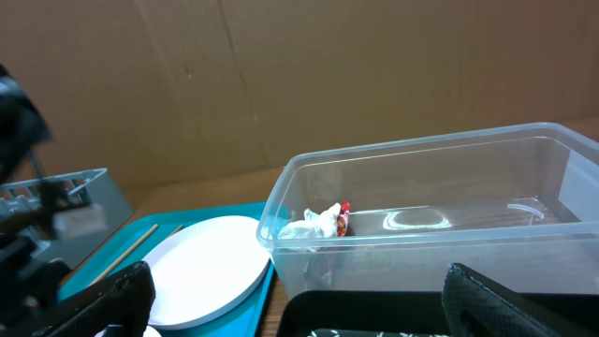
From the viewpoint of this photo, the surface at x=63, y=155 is 69.8 centimeters away.
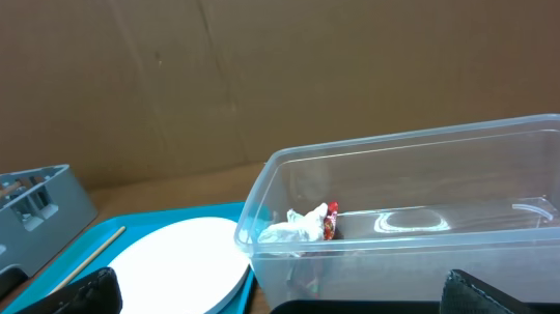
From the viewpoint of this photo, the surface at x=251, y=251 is 26.3 centimeters away.
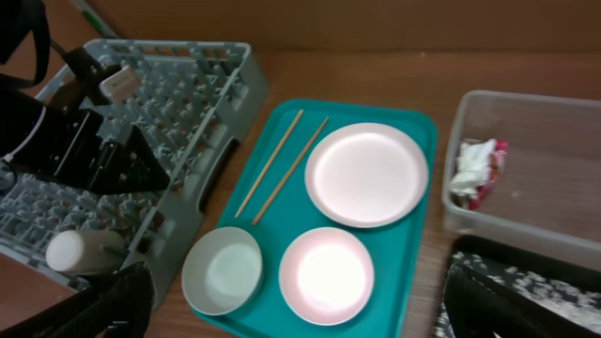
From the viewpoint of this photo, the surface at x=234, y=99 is 56.7 centimeters away.
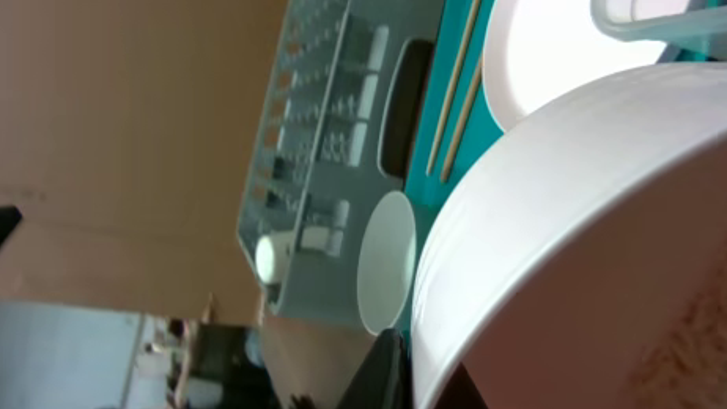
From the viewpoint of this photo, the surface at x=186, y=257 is 106.5 centimeters away.
